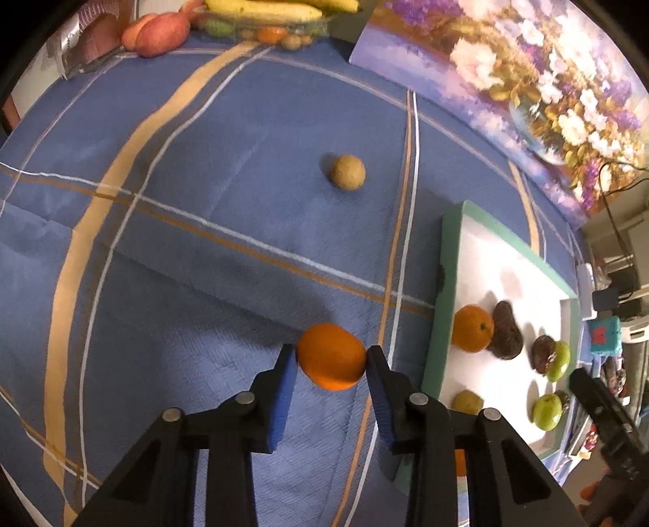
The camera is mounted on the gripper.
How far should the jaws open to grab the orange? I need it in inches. 1.3
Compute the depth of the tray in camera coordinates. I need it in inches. 6.2
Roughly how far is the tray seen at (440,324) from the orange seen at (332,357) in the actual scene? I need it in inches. 3.6
